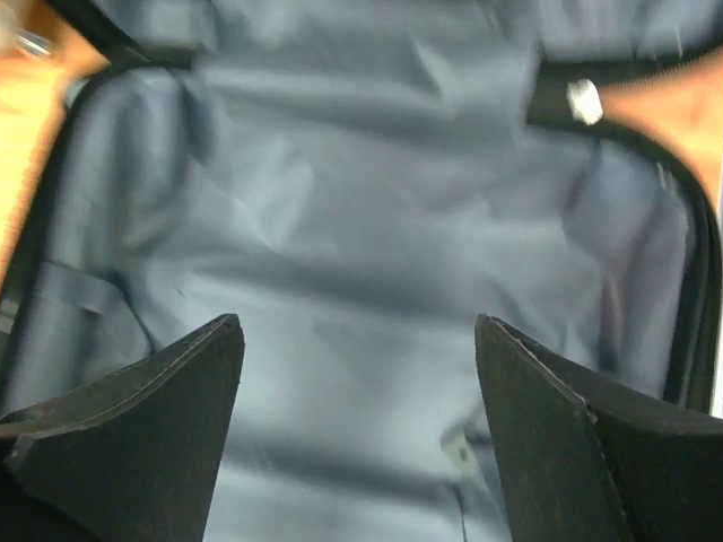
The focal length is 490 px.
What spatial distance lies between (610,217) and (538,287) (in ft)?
0.236

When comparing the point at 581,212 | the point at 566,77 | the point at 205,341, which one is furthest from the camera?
the point at 581,212

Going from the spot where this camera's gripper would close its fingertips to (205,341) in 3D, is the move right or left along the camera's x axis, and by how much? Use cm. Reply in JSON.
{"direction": "left", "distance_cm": 3.1}

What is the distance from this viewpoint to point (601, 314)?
340 mm

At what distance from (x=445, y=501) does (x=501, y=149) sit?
0.818ft

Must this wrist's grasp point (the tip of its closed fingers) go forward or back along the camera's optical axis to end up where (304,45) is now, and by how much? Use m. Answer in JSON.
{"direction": "forward", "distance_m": 0.148}

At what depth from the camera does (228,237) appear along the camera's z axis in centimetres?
39.5

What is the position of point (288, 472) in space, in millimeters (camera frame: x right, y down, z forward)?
(-54, 150, 359)

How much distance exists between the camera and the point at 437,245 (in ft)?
1.271

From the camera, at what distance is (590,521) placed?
7.5cm

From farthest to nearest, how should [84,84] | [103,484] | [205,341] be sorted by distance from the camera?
[84,84], [205,341], [103,484]

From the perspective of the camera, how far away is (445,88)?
0.918ft

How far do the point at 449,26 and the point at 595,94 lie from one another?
92 mm

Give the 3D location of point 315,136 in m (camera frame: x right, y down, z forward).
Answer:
(-0.034, -0.100, 0.359)

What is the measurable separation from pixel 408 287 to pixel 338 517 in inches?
6.94

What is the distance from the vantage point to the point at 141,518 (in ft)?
0.271

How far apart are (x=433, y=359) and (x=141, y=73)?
283 mm

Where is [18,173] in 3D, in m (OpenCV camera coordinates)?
(-0.303, -0.087, 0.423)

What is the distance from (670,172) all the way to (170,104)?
321 millimetres

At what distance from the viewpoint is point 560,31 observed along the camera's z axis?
275 mm

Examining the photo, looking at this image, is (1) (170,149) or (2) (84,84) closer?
(2) (84,84)

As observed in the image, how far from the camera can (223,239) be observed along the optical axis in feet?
1.292

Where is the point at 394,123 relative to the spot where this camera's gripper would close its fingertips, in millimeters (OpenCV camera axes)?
(28, -111, 158)

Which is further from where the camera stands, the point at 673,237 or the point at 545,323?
the point at 545,323

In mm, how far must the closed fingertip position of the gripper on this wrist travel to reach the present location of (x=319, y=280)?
231

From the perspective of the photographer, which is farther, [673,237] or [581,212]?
[581,212]

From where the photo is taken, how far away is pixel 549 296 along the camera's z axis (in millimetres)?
360
